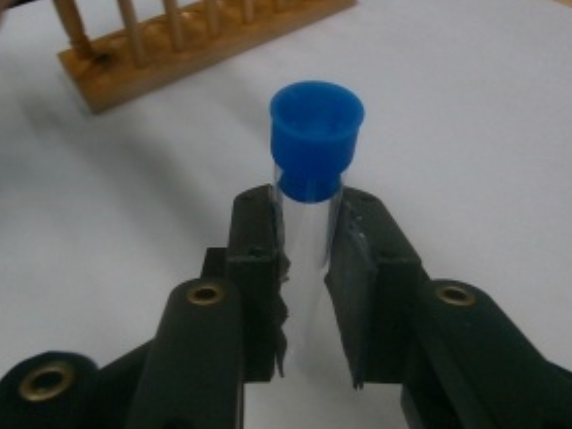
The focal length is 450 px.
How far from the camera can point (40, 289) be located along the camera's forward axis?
0.22 metres

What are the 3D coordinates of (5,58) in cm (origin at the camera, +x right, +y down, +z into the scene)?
(-22.7, -12.6, 34.4)

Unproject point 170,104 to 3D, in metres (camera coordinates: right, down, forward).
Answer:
(-0.081, -0.077, 0.307)

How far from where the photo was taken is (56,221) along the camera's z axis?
24.6cm

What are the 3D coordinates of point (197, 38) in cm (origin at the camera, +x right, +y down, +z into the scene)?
(-6.7, -13.3, 33.1)

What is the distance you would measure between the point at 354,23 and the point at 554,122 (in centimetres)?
16.8

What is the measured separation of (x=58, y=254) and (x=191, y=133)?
111 millimetres

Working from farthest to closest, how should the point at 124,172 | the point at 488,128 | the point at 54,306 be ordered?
1. the point at 488,128
2. the point at 124,172
3. the point at 54,306

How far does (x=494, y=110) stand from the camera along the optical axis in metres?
0.30

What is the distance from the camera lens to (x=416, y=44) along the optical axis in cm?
34.7

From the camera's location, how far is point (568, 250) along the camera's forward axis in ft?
0.77

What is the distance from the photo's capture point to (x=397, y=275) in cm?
7.4

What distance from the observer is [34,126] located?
0.29m

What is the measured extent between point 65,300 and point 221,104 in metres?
0.16

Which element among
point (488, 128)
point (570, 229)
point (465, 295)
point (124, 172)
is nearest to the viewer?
point (465, 295)

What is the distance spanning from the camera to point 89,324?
210 mm

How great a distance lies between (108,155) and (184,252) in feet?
0.31

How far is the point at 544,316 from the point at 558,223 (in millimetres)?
58

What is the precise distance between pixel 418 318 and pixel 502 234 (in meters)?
0.19

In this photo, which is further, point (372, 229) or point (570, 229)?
point (570, 229)

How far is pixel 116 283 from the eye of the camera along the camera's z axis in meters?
0.22

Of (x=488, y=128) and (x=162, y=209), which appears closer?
(x=162, y=209)

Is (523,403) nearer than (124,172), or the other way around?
(523,403)
